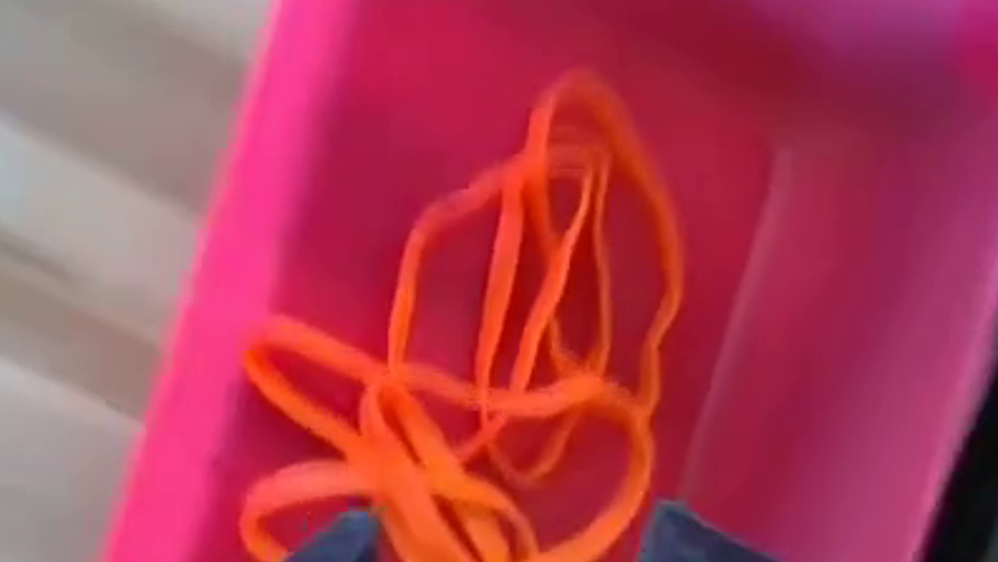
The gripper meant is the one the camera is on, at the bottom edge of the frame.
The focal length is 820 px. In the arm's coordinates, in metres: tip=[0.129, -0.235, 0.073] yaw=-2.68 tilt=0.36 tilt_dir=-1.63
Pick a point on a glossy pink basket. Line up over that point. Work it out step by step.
Glossy pink basket: pixel (835, 76)
Spot straight below the gripper: (432, 472)
Gap right in the image: about 0.083 m
Gap up in the image: about 0.085 m
Image right, in the arm's axes = (cos(yaw), sin(yaw)) = (cos(-2.68), sin(-2.68)) = (-0.895, -0.445)
Image up, in the arm's axes = (-sin(yaw), cos(yaw)) = (0.445, -0.895)
Move = gap right * image right + gap up * image up = 0.083 * (-0.895, -0.445) + 0.085 * (0.445, -0.895) = (-0.036, -0.113) m
Goal = tip + move = (0.129, -0.235) + (-0.036, -0.113) = (0.093, -0.348) m
Length of the move = sqrt((-0.036)^2 + (-0.113)^2) = 0.119 m
Lined up before moving (within 0.02 m)? 0.119 >= 0.02, so no
